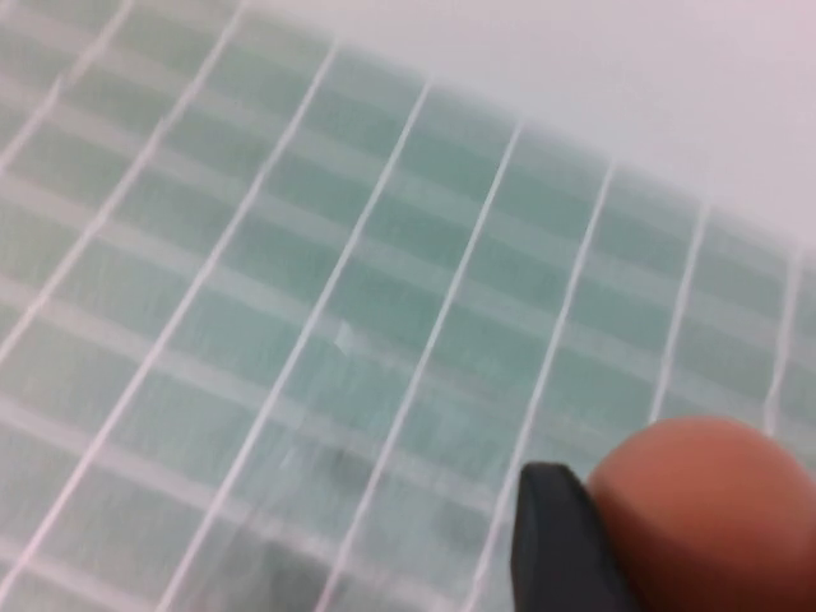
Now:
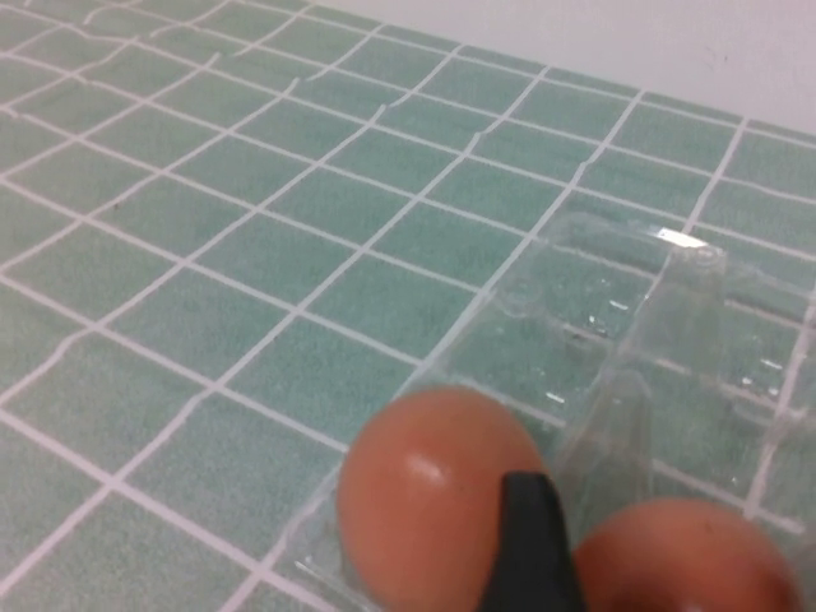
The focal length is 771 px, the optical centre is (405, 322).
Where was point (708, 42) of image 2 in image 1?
[487, 72]
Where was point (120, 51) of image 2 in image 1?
out of view
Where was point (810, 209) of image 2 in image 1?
[559, 267]
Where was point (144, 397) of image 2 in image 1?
out of view
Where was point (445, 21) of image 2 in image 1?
out of view
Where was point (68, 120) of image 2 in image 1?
out of view
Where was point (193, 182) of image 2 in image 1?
out of view
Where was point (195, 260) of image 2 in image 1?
out of view
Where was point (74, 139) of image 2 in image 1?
out of view
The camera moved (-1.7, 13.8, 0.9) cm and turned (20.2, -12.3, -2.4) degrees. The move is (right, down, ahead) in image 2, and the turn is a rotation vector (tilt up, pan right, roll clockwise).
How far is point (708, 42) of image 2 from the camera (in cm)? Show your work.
In image 1: (487, 72)
Lens distortion: small
Without the rotation = (487, 72) rotated by (-20.2, 12.3, 2.4) degrees = (659, 355)
Parallax in y = 355 − 42 = 313 px
Pixels from centre = 355 − 322 = 33 px
Depth = (focal length × move down − pixels from centre × move ahead) / parallax = (771 × 13.8 − 33 × 0.9) / 313 = (10639.8 − 29.7) / 313 = 10610.1 / 313 = 33.9 cm
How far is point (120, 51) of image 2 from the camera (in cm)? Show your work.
In image 1: out of view, so can't triangulate
Depth by eye ≈ 38.4 cm
